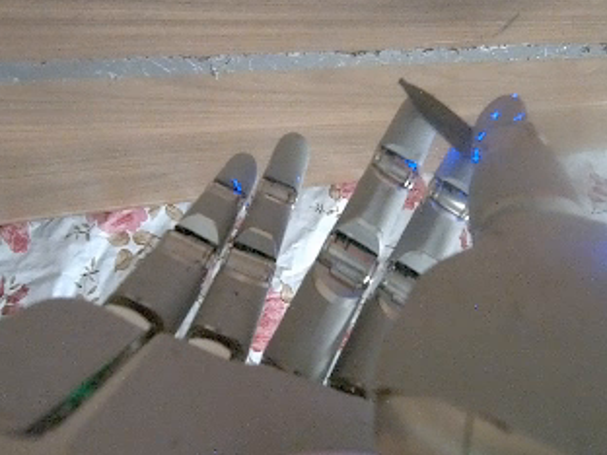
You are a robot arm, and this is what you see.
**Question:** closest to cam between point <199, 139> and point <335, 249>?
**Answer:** point <335, 249>

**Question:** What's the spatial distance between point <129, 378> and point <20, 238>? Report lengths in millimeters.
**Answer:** 496 mm

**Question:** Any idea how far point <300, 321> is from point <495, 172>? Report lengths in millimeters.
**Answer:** 54 mm

